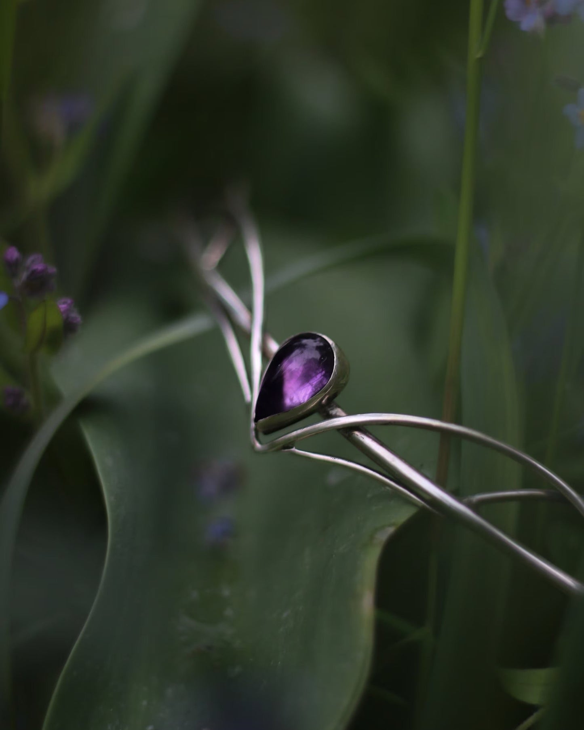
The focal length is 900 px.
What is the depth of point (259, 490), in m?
0.12
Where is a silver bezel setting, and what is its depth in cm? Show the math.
Position in the image: (316, 398)
Edges: (266, 433), (344, 353)
Span in pixels = sqrt((344 - 266)**2 + (433 - 353)**2) = 112 px
True span ~ 1.3 cm
Distance = focal length * true span / span in pixels = 900 * 1.3 / 112 = 10.4 cm
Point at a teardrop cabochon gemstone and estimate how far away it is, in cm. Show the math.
Position in the image: (299, 380)
Edges: (257, 426), (334, 342)
Span in pixels = sqrt((334 - 257)**2 + (426 - 342)**2) = 114 px
True span ~ 1.4 cm
Distance = focal length * true span / span in pixels = 900 * 1.4 / 114 = 11.1 cm
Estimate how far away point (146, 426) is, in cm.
12.4
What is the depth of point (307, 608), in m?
0.10
